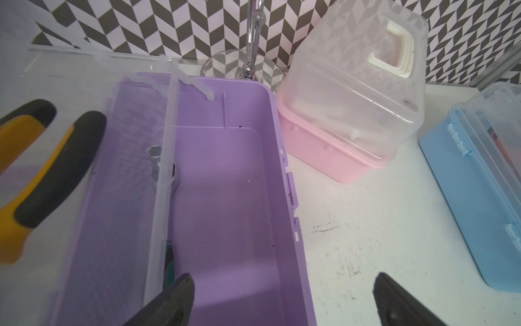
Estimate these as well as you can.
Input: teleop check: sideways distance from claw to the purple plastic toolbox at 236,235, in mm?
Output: From here, 41 mm left.
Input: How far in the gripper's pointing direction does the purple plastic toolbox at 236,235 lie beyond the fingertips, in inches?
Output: Around 3.8 in to go.
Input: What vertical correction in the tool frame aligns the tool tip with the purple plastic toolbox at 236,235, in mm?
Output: It's 72 mm down in the gripper's frame.
